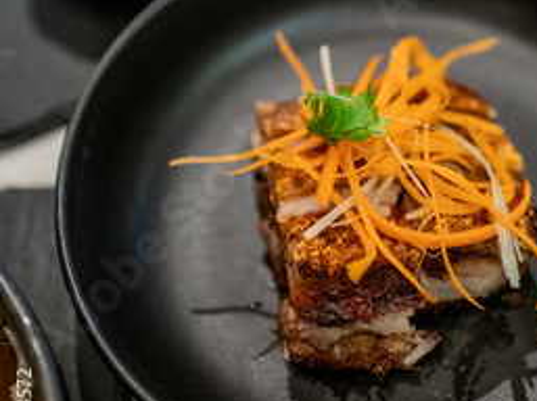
sensor-to-shredded white radish at (500, 203) distance	446 millimetres.
